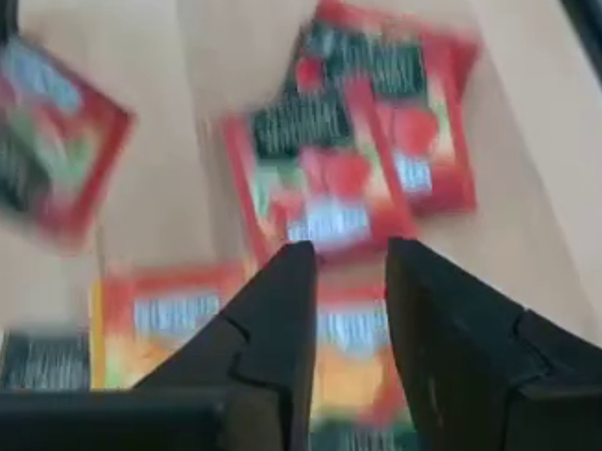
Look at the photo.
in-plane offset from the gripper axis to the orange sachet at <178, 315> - left 5.3 cm, down 8.1 cm
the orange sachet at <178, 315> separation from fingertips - 13.6 cm
